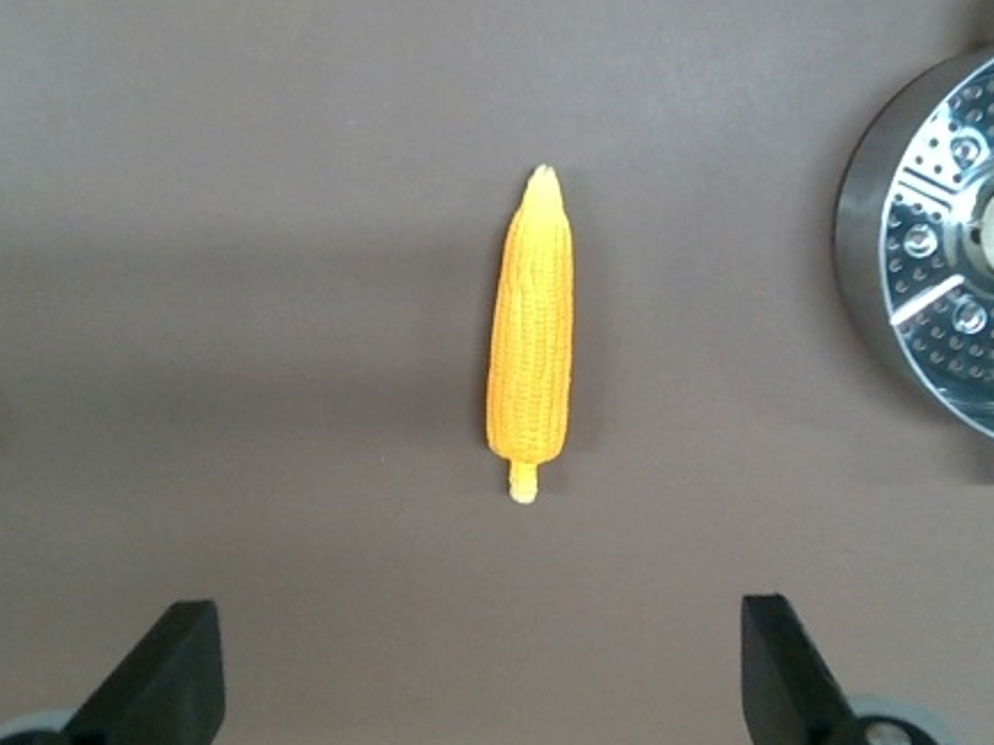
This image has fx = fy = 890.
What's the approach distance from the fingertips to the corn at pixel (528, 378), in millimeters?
365 mm
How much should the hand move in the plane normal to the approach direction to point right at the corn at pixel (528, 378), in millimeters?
right by 6 mm, down by 36 mm
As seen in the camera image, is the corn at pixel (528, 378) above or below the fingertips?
above
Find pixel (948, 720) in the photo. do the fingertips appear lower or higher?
higher
